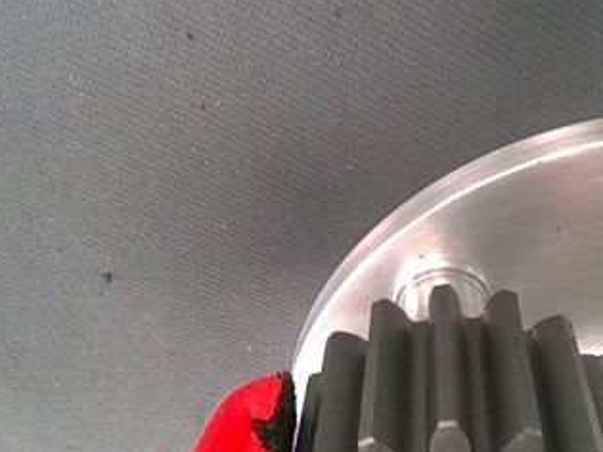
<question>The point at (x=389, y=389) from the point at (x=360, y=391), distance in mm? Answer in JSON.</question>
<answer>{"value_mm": 5}</answer>
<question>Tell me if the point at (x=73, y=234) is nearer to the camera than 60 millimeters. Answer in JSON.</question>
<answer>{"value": false}</answer>
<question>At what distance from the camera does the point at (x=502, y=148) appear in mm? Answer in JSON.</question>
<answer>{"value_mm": 116}</answer>
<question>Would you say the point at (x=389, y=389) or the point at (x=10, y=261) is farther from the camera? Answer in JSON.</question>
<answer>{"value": "point at (x=10, y=261)"}</answer>
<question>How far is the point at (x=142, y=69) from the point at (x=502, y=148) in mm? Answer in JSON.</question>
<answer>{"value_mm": 57}</answer>
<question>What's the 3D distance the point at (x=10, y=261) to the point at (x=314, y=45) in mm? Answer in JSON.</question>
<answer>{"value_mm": 68}</answer>
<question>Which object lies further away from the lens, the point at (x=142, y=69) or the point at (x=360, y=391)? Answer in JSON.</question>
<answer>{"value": "point at (x=142, y=69)"}</answer>
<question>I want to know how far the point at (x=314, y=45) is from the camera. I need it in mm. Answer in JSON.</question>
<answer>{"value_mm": 110}</answer>
